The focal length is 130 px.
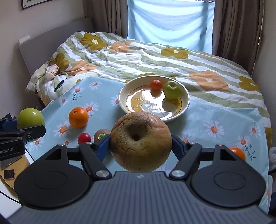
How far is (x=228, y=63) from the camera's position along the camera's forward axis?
938 millimetres

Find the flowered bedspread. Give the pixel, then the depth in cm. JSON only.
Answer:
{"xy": [155, 57], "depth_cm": 102.0}

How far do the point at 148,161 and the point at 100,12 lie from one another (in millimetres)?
1817

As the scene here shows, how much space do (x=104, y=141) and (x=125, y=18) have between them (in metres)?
1.72

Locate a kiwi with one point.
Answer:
[102, 134]

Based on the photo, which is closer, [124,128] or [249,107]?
[124,128]

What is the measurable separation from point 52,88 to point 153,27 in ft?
4.38

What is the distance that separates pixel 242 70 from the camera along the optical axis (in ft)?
2.96

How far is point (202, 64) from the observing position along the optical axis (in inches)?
35.88

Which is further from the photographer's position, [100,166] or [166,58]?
[166,58]

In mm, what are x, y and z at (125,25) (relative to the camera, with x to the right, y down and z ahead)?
(-192, -1075, 1443)

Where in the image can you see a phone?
[8,174]

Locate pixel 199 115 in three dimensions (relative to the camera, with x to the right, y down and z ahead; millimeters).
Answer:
(163, 25, 328)

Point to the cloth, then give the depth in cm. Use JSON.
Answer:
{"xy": [216, 117], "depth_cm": 31.6}

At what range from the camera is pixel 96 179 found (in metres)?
0.06

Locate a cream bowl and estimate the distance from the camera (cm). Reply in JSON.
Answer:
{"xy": [185, 102], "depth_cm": 33.4}

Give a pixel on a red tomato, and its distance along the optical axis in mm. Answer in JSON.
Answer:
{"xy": [84, 138], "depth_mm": 267}

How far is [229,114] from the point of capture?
1.048 feet

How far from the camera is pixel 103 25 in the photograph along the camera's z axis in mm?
1420

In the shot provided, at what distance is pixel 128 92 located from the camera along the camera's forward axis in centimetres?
39.1

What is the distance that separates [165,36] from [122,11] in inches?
25.15

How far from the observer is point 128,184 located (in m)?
0.05

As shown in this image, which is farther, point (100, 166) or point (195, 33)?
point (195, 33)
